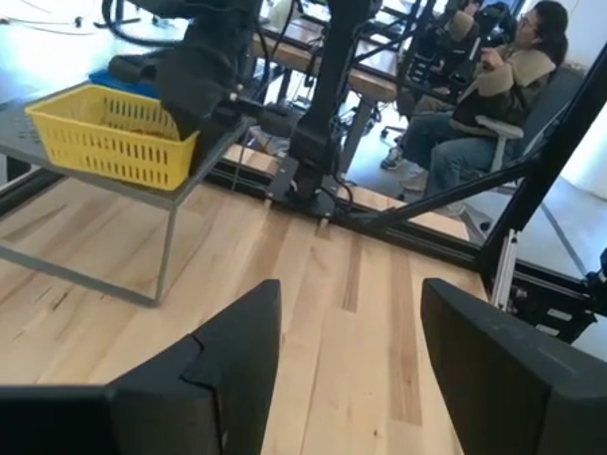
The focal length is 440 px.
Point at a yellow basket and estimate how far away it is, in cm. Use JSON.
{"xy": [130, 155], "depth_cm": 41.2}
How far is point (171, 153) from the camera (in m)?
0.41
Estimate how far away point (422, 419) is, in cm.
49.9
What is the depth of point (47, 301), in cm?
47.8
